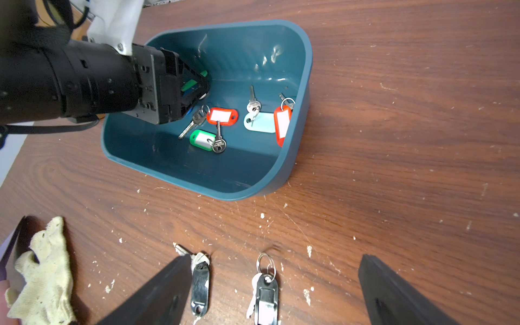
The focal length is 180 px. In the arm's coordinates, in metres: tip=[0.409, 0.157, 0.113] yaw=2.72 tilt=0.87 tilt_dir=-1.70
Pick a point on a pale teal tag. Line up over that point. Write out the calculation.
Pale teal tag: at (260, 122)
Spot straight below the gripper: (298, 253)
Error right in the picture ≈ -0.040 m
Error up in the picture ≈ 0.140 m
Picture right, in the arm's axes = (cos(yaw), sin(yaw)) = (cos(2.72), sin(2.72)) = (-0.912, 0.409)
Picture up, in the arm's axes = (-sin(yaw), cos(yaw)) = (-0.409, -0.912)
Move = error right × picture right + error up × picture up = -0.040 × (-0.912, 0.409) + 0.140 × (-0.409, -0.912) = (-0.021, -0.144) m
New position = tip + move = (0.409, 0.157) + (-0.021, -0.144) = (0.388, 0.013) m
Distance to move = √((-0.021)² + (-0.144)²) = 0.146 m
Already lined up (within 0.02 m)? 0.146 ≥ 0.02, so no
